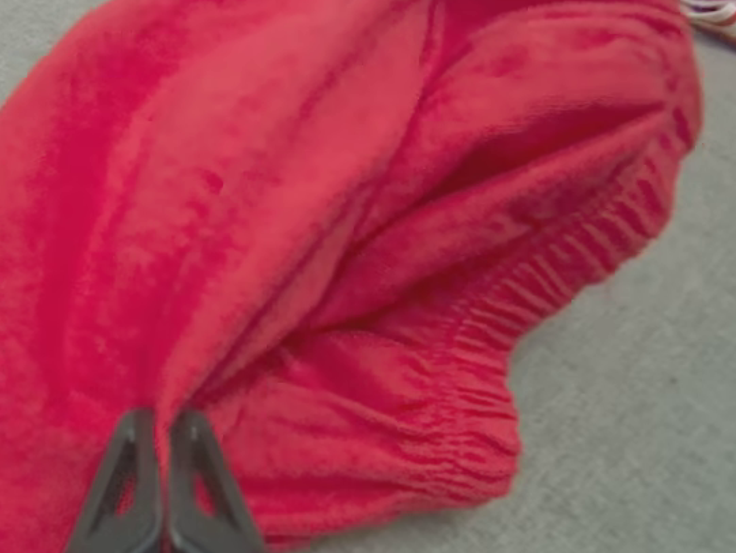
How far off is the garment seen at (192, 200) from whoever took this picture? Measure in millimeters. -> 109 millimeters
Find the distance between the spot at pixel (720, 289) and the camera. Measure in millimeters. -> 230 millimeters
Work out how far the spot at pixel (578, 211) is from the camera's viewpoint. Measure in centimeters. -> 13.9 centimeters
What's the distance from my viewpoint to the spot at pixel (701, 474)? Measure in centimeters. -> 17.8 centimeters
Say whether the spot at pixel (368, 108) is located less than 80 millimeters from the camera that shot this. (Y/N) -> N
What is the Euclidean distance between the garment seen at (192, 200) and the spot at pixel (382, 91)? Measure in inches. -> 1.6 inches
